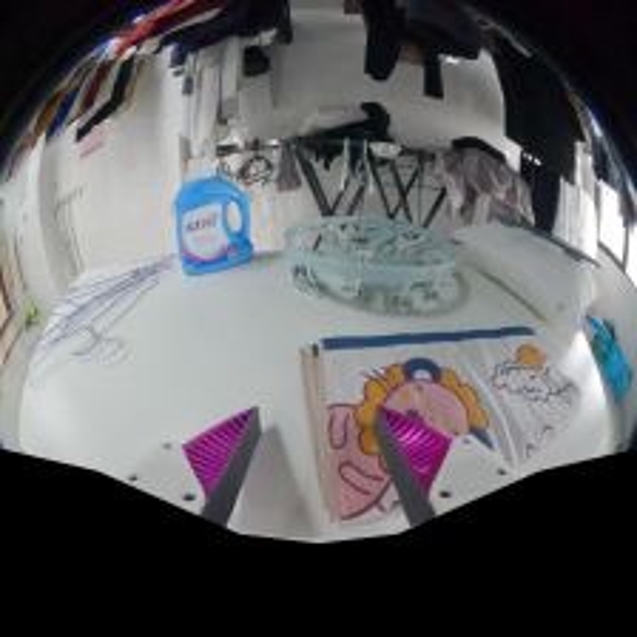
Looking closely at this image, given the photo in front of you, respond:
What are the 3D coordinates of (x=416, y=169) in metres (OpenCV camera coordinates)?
(0.443, -0.672, 0.916)

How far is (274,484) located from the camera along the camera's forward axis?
152mm

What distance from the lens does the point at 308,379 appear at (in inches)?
9.52

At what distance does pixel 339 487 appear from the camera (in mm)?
148

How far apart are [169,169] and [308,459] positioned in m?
1.79

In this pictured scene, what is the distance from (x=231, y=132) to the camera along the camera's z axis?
0.74 metres

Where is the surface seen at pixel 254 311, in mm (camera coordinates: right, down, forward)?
(-91, -9, 346)

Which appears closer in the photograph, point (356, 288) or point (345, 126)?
point (356, 288)

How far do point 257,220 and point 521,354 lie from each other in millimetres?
1606

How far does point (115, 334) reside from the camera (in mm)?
286

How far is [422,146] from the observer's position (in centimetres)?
119.3

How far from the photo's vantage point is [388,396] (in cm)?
21.8

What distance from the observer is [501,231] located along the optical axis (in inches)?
15.79

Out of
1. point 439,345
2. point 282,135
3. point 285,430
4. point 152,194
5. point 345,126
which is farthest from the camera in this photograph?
point 152,194

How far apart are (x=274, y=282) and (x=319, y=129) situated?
3.352 feet

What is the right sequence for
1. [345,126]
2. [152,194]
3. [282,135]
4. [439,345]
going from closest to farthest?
[439,345] < [345,126] < [282,135] < [152,194]

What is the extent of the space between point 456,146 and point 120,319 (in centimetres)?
150.7

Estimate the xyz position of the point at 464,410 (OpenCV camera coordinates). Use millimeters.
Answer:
(138, 88, 194)

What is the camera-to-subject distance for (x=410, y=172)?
41.41 inches

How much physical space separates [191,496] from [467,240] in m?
0.59

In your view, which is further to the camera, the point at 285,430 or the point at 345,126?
the point at 345,126

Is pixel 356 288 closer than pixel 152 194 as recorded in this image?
Yes

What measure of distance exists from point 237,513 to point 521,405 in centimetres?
28.7
